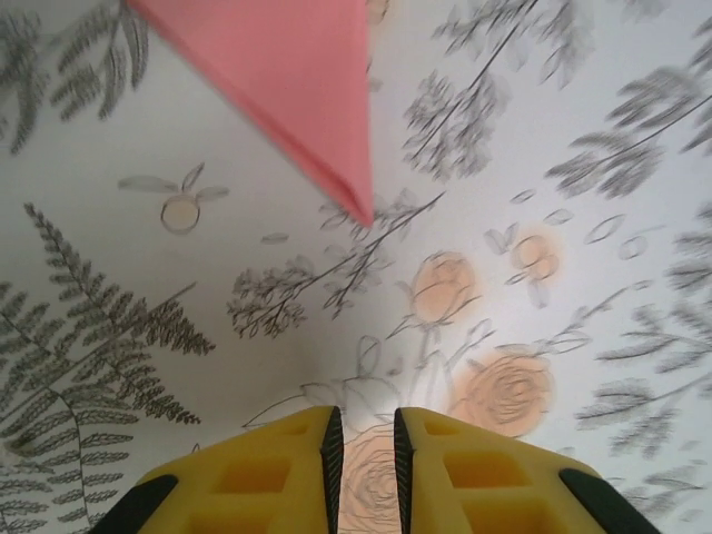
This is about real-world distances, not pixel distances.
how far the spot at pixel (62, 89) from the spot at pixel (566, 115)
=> roughly 11.6 cm
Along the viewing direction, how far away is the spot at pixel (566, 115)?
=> roughly 11.0 cm
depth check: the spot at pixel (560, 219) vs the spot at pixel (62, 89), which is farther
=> the spot at pixel (560, 219)
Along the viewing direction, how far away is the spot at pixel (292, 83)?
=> roughly 9.6 cm
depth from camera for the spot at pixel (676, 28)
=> roughly 11.1 cm
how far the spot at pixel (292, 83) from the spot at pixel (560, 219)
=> roughly 7.7 cm
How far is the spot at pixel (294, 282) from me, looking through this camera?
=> roughly 10.5 cm
